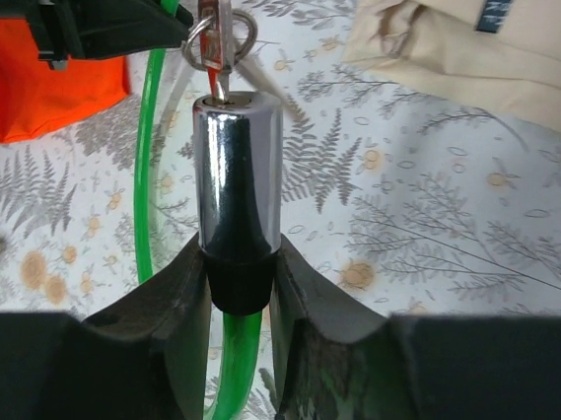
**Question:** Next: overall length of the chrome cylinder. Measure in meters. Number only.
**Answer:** 0.046

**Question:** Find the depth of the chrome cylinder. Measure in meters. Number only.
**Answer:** 0.102

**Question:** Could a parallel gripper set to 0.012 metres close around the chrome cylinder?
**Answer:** No.

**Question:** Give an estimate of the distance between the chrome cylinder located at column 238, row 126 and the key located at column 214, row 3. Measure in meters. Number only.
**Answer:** 0.033

